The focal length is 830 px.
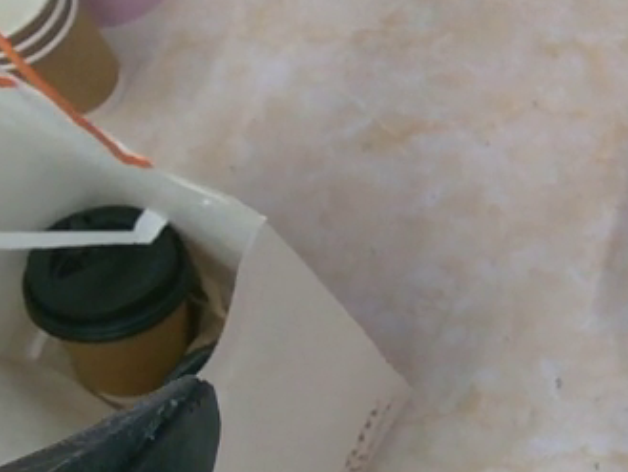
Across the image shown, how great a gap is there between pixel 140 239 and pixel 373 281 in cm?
15.7

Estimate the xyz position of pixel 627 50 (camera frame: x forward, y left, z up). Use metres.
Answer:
(0.580, -0.228, 0.137)

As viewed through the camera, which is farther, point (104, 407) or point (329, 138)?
point (329, 138)

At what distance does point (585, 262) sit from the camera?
52.6 cm

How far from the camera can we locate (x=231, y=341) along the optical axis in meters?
0.304

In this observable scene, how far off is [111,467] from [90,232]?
384 millimetres

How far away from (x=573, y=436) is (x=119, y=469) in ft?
1.392

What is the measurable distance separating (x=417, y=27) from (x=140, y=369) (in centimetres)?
32.7

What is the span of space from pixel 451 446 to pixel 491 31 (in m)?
0.312

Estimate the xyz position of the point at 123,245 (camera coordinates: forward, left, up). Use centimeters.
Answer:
(49.3, 10.3, -0.6)

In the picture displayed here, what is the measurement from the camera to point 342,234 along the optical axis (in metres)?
0.587

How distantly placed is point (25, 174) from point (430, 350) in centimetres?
25.4

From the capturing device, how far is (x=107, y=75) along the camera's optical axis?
2.202ft

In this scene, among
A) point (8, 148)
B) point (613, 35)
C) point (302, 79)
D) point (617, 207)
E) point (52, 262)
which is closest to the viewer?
point (8, 148)

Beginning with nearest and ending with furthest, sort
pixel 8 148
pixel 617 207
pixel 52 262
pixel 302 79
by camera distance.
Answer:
pixel 8 148 → pixel 52 262 → pixel 617 207 → pixel 302 79

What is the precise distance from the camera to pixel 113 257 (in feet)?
1.600

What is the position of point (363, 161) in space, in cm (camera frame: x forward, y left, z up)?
(60.6, -3.8, 5.4)

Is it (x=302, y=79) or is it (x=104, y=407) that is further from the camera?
(x=302, y=79)

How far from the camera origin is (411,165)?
594 millimetres

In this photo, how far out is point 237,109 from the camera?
0.656m

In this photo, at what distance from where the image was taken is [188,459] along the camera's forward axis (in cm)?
13.7

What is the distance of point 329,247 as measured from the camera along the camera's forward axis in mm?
587

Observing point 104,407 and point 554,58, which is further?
point 554,58
